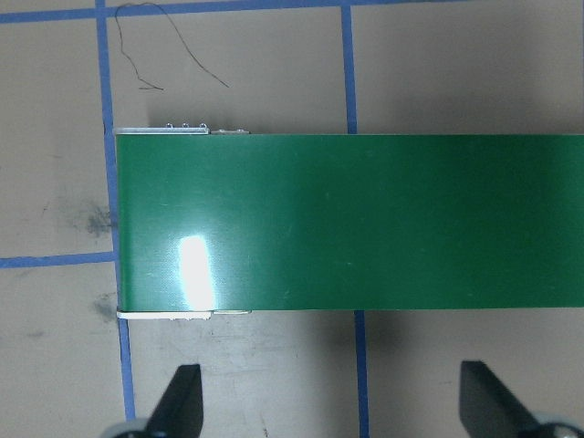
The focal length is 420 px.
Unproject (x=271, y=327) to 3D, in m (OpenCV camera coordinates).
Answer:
(-0.025, 0.112, 0.435)

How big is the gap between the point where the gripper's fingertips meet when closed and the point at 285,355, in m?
0.29

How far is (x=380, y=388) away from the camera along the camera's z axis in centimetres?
44.0

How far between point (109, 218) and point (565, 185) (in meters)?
0.43

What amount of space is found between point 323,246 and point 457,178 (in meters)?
0.13

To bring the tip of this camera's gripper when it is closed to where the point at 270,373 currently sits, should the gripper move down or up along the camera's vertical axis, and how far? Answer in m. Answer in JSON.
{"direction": "down", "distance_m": 0.103}

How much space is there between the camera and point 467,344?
1.445 ft

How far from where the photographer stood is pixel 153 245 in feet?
1.18

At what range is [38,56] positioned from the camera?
417mm

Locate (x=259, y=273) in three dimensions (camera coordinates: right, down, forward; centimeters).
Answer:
(-3.2, 4.8, 36.5)

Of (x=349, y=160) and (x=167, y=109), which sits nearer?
(x=349, y=160)

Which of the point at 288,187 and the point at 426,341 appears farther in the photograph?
the point at 426,341

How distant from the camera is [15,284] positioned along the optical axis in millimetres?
428

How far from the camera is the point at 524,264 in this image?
0.38 meters

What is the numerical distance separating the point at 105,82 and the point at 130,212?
0.15 m

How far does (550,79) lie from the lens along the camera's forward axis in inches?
16.92

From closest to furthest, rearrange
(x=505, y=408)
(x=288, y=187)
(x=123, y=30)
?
(x=505, y=408)
(x=288, y=187)
(x=123, y=30)

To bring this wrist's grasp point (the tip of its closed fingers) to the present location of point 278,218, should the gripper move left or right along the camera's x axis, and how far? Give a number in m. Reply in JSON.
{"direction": "left", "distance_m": 0.027}

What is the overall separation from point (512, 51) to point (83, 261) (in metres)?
0.48

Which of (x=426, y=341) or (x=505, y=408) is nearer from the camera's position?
(x=505, y=408)

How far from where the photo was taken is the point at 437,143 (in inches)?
14.46

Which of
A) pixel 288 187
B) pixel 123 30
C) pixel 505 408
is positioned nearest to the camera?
pixel 505 408

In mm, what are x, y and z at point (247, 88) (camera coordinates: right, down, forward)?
(-48, -130, 423)

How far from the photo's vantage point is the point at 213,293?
0.36 metres

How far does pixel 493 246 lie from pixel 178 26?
1.199 ft

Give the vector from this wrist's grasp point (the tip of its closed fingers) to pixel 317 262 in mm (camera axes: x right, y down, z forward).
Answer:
(6, -20, 207)

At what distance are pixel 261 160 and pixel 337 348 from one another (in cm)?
21.2
